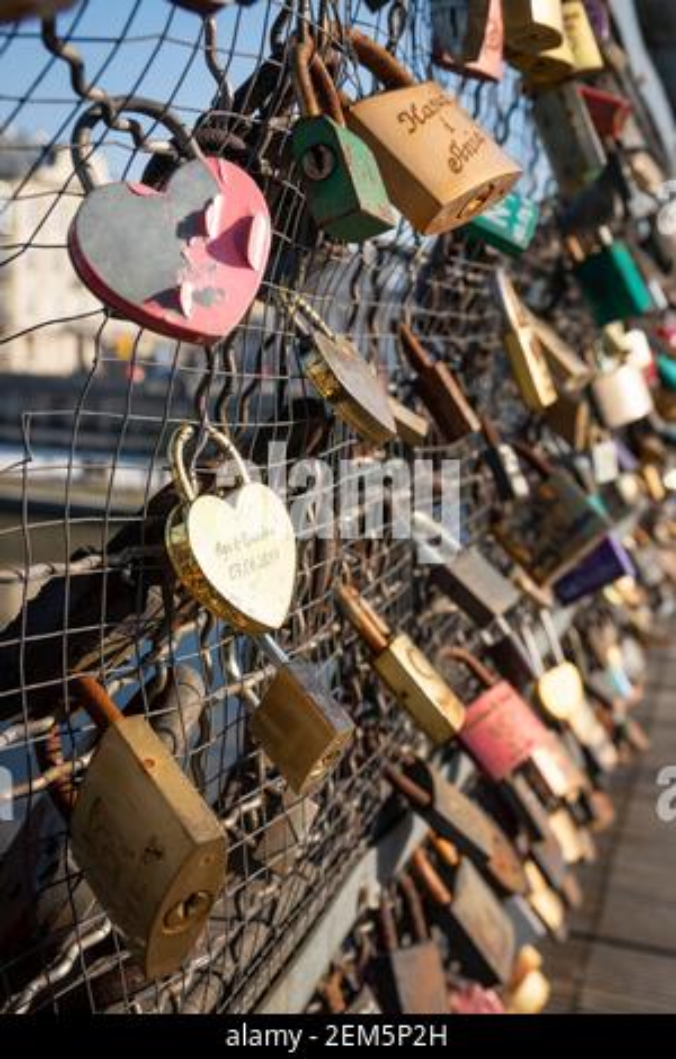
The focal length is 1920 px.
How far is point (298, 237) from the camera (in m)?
0.630
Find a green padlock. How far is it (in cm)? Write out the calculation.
Location: (336, 158)
Edge pixels: (296, 46), (363, 239)
Size in the image = √((363 − 296)² + (239 − 46)²) = 204 px
Actual size ≈ 6.0 cm
Depth = focal length × actual size ÷ size in the image = 1920 × 6.0 ÷ 204 = 56.5 cm
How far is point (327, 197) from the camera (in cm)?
56.2
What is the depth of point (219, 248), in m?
0.519
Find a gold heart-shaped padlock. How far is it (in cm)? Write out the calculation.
Location: (230, 544)
Edge pixels: (181, 426), (269, 632)
Size in the image = √((269 − 181)² + (632 − 426)²) = 224 px
Actual size ≈ 6.5 cm
Depth = focal length × actual size ÷ size in the image = 1920 × 6.5 ÷ 224 = 55.7 cm
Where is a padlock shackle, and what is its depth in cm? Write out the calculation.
Location: (118, 109)
Edge pixels: (70, 145), (179, 120)
Size in the image = √((179 − 70)² + (145 − 120)²) = 112 px
Actual size ≈ 3.0 cm
Depth = focal length × actual size ÷ size in the image = 1920 × 3.0 ÷ 112 = 51.4 cm
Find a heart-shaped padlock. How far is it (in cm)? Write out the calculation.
Location: (172, 237)
Edge pixels: (77, 122), (237, 323)
Size in the image = √((237 − 77)² + (323 − 122)²) = 257 px
Actual size ≈ 6.8 cm
Depth = focal length × actual size ÷ size in the image = 1920 × 6.8 ÷ 257 = 50.8 cm
